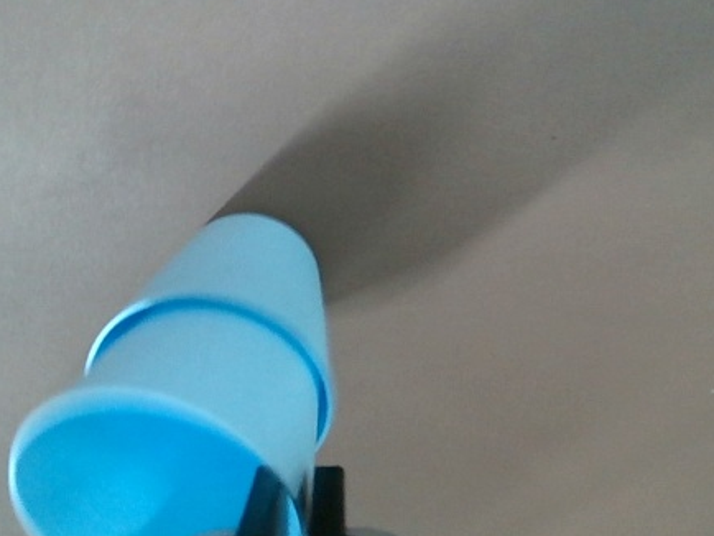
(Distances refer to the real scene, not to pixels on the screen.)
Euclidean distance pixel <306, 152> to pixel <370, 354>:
9 centimeters
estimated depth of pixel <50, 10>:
21 centimeters
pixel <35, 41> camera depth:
22 centimeters
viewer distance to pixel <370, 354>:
27 centimeters
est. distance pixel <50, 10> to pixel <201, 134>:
6 centimeters
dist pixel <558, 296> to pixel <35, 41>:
22 centimeters
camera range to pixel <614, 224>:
25 centimeters
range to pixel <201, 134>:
23 centimeters
